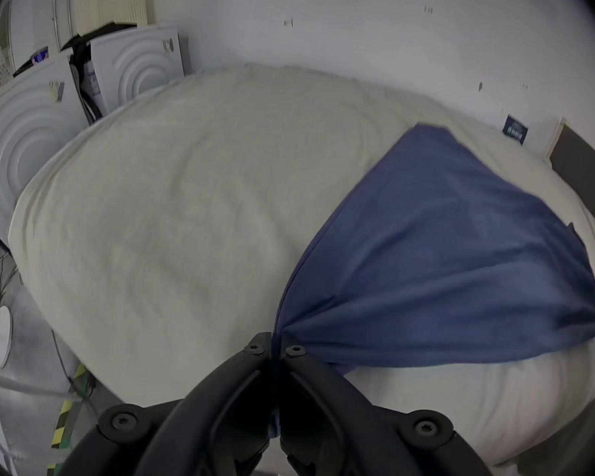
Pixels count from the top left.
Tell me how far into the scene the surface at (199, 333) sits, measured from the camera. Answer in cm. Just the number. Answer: 12.5
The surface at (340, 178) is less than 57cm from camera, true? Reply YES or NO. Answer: YES
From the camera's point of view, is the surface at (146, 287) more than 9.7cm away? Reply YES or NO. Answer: YES
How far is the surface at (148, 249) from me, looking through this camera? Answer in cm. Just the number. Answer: 16.3
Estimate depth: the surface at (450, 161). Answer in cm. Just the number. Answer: 28.5
